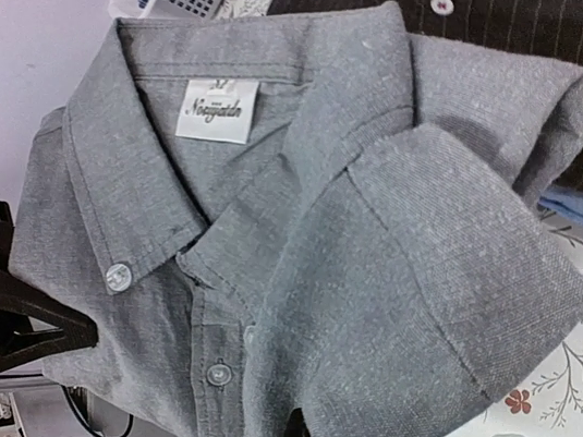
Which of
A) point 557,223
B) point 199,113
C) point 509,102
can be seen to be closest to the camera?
point 509,102

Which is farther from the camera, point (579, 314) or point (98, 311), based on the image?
point (98, 311)

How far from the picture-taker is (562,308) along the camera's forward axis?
0.06 m

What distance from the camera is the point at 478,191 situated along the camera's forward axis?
7.4 centimetres

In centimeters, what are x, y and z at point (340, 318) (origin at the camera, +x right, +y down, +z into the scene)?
(1.2, 2.5, 9.0)

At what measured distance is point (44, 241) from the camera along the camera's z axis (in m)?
0.14

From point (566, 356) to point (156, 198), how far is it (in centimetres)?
23.6

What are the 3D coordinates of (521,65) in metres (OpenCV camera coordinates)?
(0.066, -0.045, 0.087)

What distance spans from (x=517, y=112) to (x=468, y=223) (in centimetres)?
3.9

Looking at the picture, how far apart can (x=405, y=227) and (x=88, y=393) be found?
0.87 m

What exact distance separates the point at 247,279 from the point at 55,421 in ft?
2.53

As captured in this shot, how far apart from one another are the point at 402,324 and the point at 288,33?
0.11m

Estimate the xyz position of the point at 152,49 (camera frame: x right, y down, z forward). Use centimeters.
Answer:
(-6.1, -7.3, 14.3)

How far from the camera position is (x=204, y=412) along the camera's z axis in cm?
15.0

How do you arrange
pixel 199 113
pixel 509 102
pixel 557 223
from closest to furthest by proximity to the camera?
pixel 509 102 → pixel 199 113 → pixel 557 223

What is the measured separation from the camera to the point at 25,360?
149 millimetres

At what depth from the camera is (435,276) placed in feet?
0.24

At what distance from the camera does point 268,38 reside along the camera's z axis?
128 millimetres

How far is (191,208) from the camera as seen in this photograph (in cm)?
14.5

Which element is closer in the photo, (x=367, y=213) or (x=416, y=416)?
(x=416, y=416)

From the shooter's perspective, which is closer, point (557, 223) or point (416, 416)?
point (416, 416)

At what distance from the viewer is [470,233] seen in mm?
73
